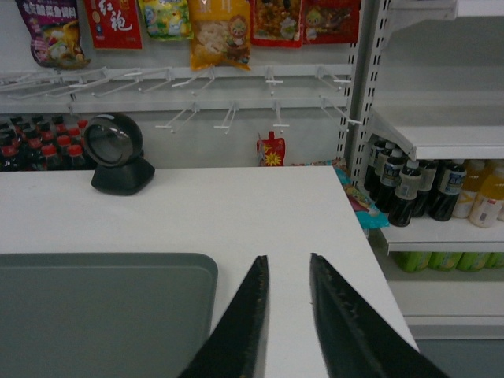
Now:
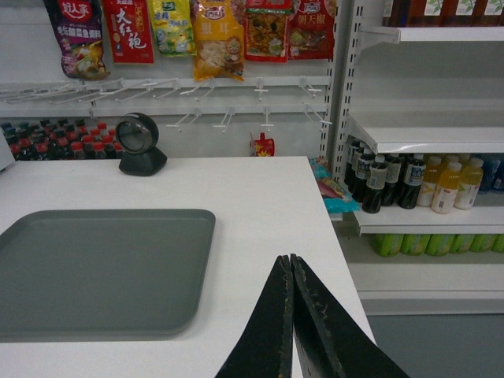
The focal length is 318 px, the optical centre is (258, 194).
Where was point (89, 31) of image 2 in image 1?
[61, 9]
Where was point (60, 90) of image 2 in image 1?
[32, 82]
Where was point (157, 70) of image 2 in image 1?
[147, 57]
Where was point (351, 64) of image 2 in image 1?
[377, 49]
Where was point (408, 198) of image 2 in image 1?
[443, 209]
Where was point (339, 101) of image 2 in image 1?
[360, 94]
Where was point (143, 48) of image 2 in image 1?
[129, 30]
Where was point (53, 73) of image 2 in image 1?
[23, 61]
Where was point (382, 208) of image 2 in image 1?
[412, 220]
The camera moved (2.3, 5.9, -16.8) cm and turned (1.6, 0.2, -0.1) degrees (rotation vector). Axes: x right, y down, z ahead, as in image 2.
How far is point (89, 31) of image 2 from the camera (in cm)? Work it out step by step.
Same point in image 1: (61, 9)
Lens distortion: small
Without the rotation = (61, 9) rotated by (-1.6, -0.2, 0.1) degrees = (63, 20)
Disparity in x = 63 - 89 = -26 px
Pixels from centre = 63 - 258 = -195 px
Depth = (focal length * move right - pixels from centre * move ahead) / disparity = (318 * 2.3 - (-195) * (-16.8)) / (-26) = (731.4 - 3276) / (-26) = -2544.6 / (-26) = 97.9 cm
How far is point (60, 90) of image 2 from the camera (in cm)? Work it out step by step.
Same point in image 1: (32, 82)
Lens distortion: small
Without the rotation = (32, 82) rotated by (-1.6, -0.2, 0.1) degrees = (33, 91)
Disparity in x = 33 - 60 = -27 px
Pixels from centre = 33 - 258 = -225 px
Depth = (focal length * move right - pixels from centre * move ahead) / disparity = (318 * 2.3 - (-225) * (-16.8)) / (-27) = (731.4 - 3780) / (-27) = -3048.6 / (-27) = 112.9 cm
